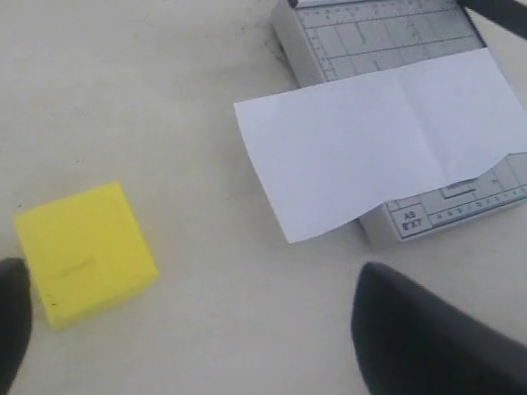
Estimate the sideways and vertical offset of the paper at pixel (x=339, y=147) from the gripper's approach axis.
Right 10.8 cm and down 3.1 cm.

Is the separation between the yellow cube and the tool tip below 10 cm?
No.

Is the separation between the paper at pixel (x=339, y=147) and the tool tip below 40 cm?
Yes.

